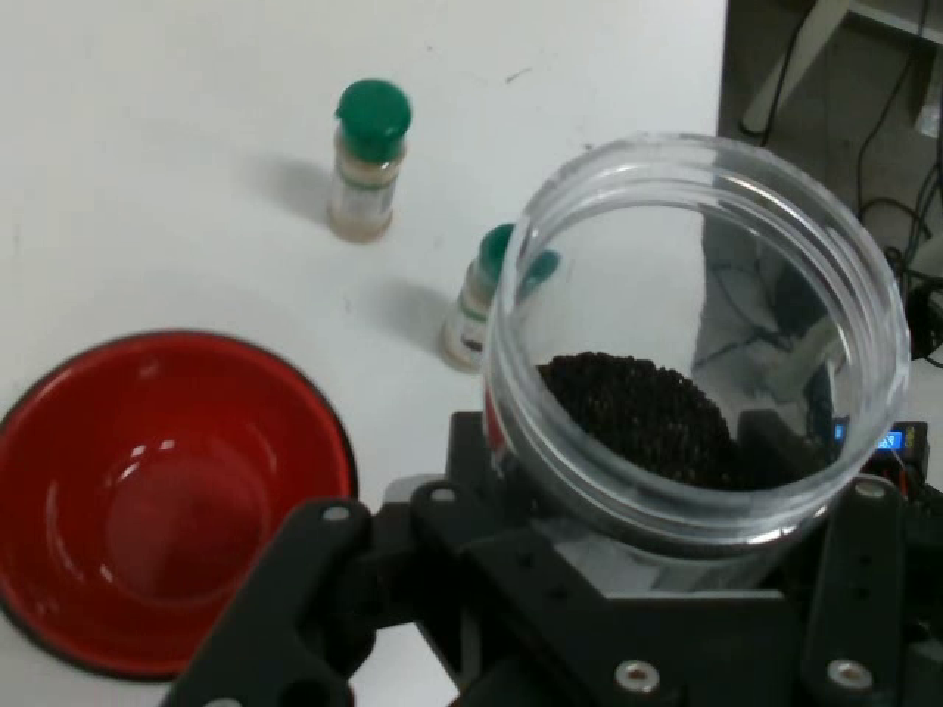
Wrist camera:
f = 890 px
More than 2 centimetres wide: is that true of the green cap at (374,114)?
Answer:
Yes
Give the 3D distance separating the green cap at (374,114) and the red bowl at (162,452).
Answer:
Roughly 19.7 centimetres
